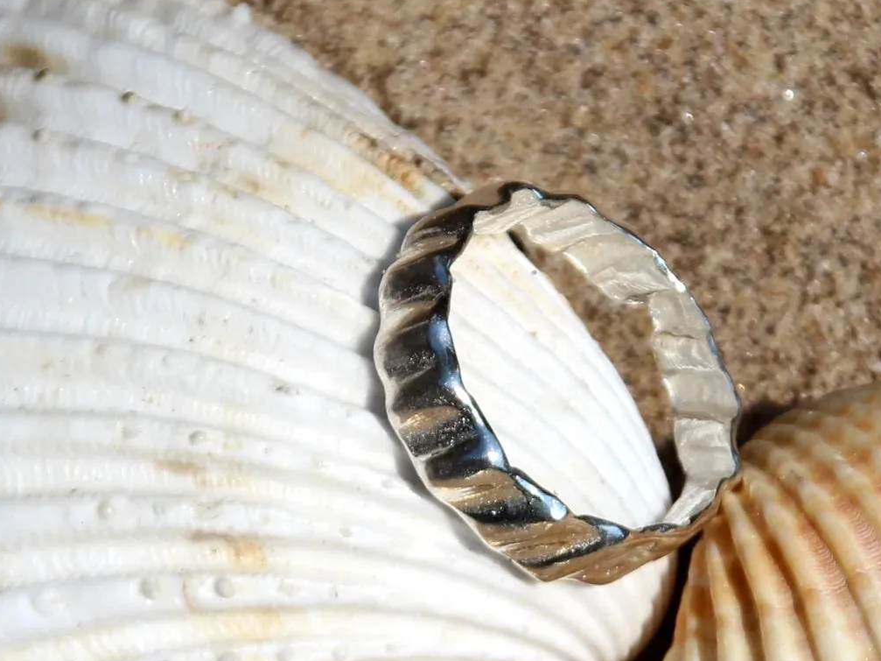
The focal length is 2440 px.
<question>How wide is the silver ring at x=470, y=434, for grasping purposes? Tell me briefly.</question>
<answer>Side to side, the width of the silver ring at x=470, y=434 is about 20mm.</answer>
